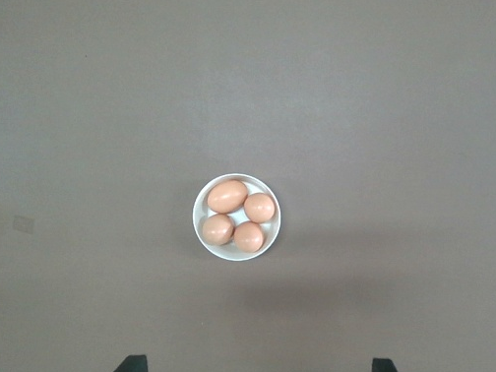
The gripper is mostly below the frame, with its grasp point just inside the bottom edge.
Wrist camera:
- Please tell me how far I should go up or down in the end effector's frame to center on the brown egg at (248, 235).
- About 0.8 centimeters up.
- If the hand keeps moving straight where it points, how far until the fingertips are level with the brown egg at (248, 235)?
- About 35.6 centimeters.
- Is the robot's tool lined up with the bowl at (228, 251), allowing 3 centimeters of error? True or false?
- false
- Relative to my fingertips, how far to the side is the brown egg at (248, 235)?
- 4.0 centimeters to the left, more or less.
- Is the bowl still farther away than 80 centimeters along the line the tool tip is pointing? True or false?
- false
